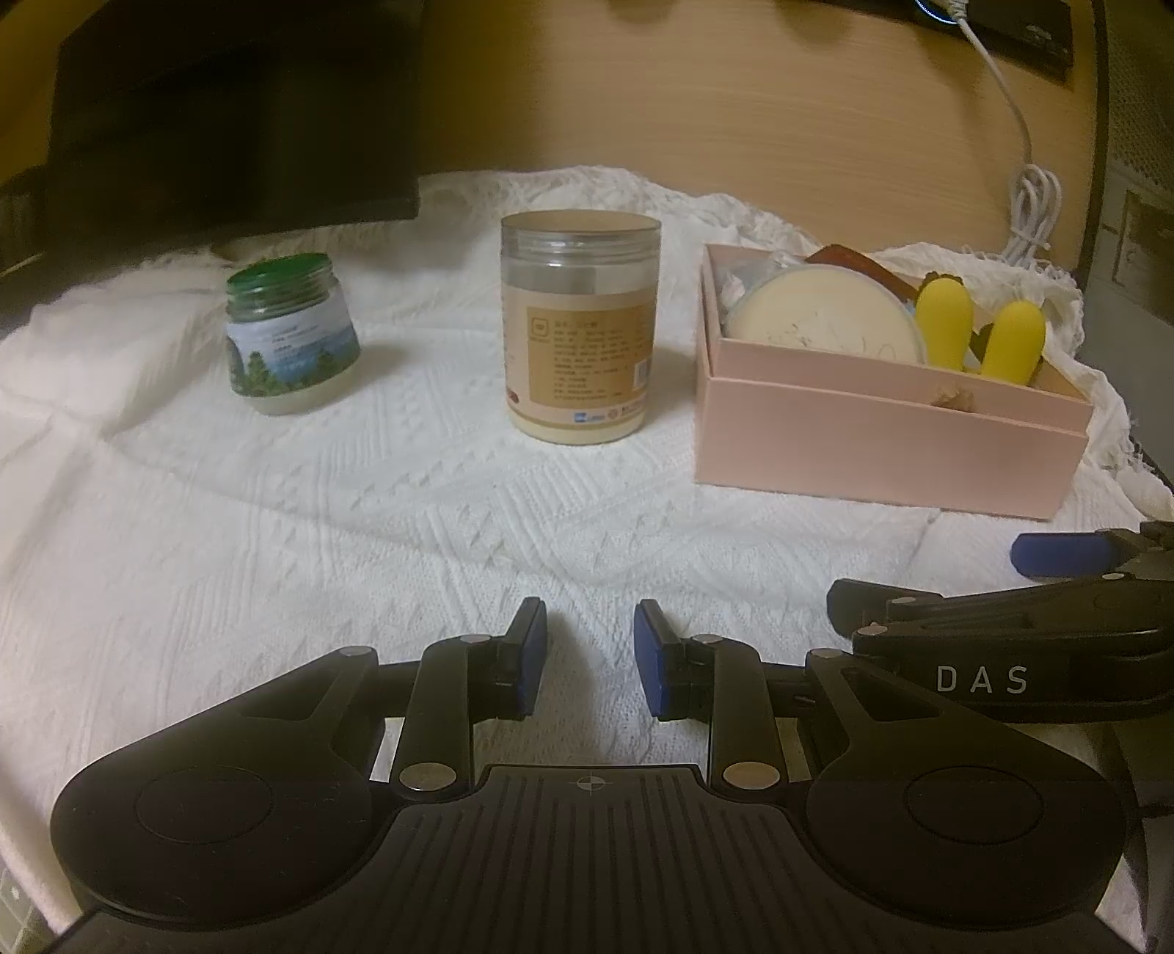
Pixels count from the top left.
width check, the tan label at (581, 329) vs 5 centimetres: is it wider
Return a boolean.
true
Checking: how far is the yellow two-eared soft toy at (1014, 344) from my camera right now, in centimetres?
19.7 centimetres
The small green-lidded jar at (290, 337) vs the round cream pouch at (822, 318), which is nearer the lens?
the round cream pouch
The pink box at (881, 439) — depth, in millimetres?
198 millimetres
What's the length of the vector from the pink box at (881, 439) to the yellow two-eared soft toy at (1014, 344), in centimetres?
10.5 centimetres
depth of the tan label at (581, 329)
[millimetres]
233 millimetres
